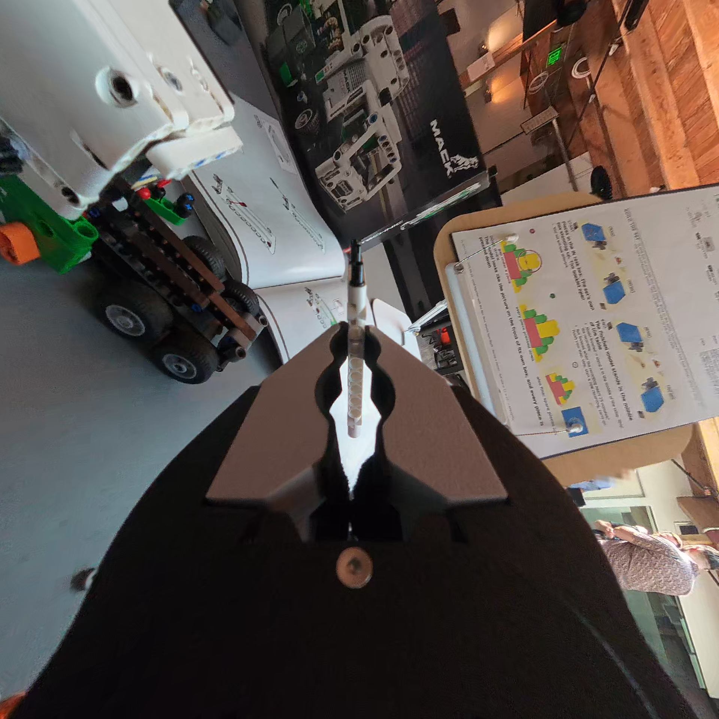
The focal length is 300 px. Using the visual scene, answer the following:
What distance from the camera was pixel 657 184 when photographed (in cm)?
464.9

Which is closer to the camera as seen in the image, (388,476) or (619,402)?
(388,476)

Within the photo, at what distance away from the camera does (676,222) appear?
389 mm

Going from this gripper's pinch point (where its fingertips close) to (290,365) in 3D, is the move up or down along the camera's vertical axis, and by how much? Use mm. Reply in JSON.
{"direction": "down", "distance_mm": 17}

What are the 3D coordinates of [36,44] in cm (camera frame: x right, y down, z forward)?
(-8.4, -8.2, 7.9)

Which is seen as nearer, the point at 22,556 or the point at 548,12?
the point at 22,556

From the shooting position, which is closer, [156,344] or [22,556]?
[22,556]

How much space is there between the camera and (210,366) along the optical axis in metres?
0.16

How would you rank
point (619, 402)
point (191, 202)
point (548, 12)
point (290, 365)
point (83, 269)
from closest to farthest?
point (290, 365) → point (83, 269) → point (191, 202) → point (619, 402) → point (548, 12)

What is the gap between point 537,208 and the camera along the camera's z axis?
0.38m

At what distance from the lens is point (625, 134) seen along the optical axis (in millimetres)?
4885

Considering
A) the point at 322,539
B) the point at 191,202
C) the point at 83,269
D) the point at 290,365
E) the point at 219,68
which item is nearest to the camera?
the point at 290,365

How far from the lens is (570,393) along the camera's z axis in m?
0.35

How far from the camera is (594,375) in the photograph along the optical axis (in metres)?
0.35

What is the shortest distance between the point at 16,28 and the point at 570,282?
0.45 meters

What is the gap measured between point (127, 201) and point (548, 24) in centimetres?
798.6

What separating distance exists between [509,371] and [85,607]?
0.37m

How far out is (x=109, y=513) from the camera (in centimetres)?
13.2

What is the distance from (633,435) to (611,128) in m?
7.14

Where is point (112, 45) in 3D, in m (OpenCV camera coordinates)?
(-0.069, -0.087, 0.084)

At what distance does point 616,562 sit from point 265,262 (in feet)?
12.52

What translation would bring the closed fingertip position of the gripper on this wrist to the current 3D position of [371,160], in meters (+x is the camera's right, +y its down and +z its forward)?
(0.014, -0.207, 0.185)

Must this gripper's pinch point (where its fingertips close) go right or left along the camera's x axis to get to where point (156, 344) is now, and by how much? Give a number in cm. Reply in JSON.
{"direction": "left", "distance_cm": 10.4}

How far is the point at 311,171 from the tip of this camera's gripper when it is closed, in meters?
0.31

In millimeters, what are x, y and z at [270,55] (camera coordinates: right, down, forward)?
(-102, -350, 348)

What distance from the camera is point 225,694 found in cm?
3.8

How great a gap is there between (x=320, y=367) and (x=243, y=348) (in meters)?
0.09
